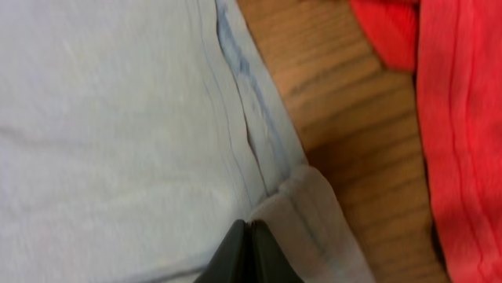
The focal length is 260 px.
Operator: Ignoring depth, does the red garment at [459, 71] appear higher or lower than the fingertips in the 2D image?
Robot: Higher
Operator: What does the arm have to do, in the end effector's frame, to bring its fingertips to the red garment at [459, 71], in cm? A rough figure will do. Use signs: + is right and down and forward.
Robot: 8, -5, 3
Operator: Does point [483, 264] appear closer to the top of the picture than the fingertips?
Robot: No
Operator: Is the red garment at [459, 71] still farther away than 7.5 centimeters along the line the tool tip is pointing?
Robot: No
